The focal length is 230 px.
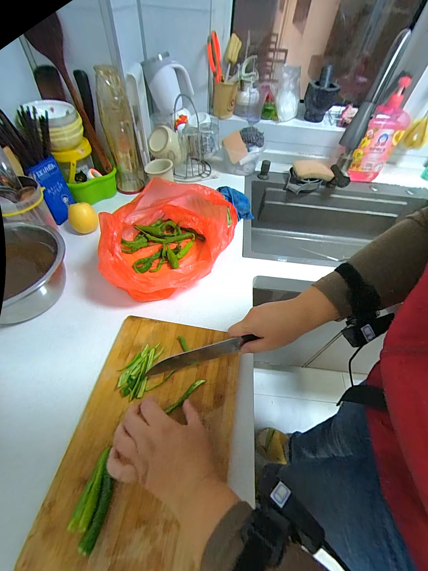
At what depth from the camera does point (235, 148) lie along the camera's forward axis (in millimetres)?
771

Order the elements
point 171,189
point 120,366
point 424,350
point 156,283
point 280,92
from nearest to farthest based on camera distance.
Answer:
point 424,350
point 120,366
point 156,283
point 171,189
point 280,92

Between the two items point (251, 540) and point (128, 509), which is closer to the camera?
point (251, 540)

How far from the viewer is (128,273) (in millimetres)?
425

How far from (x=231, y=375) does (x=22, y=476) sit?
328 millimetres

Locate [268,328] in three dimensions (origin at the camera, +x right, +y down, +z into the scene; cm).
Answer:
(8.3, 6.6, 35.7)

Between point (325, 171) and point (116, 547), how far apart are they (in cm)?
101.9

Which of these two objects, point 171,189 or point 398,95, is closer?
point 171,189

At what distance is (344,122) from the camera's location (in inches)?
32.21

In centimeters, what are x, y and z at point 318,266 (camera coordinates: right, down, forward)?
(26.4, -4.8, 59.5)

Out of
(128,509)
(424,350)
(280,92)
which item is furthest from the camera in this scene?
(280,92)

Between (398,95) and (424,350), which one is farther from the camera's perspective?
(398,95)

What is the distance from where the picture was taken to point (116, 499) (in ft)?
0.965

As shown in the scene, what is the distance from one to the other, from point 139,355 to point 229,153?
68.8 centimetres

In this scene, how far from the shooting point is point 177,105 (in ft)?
2.312

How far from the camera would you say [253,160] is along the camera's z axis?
79.8 cm

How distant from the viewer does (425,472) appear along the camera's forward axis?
6.44 inches

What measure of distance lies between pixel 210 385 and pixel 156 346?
118mm

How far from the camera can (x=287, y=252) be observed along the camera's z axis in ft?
3.124

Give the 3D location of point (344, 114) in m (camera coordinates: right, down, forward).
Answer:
(0.461, -0.605, 0.833)

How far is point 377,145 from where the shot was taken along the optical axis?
766 millimetres

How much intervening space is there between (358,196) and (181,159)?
2.103 ft

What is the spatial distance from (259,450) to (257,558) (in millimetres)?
883
